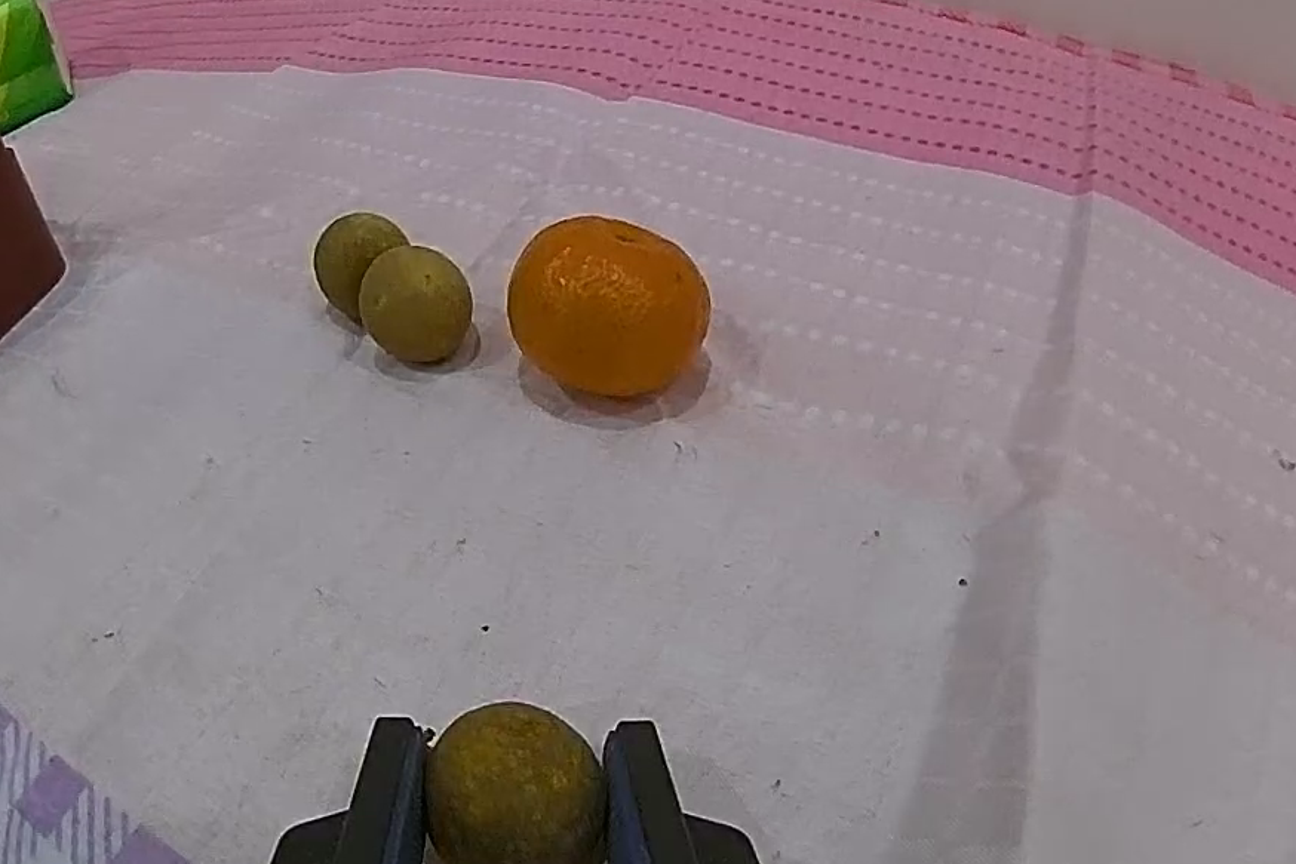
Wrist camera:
Input: If a horizontal line swept down the image from its top edge, which would it touch first, the small brown fruit at pixel (516, 805) or the orange at pixel (610, 306)?
Output: the orange
Input: If a point cloud filter discards everything nearer than a cutoff distance, which of the orange at pixel (610, 306) or the small brown fruit at pixel (516, 805) could survive while the other is cut?
Output: the orange
Input: In a camera coordinate system whose z axis points into the scene, would the orange at pixel (610, 306) sit at a higher z than the small brown fruit at pixel (516, 805)?
Output: yes
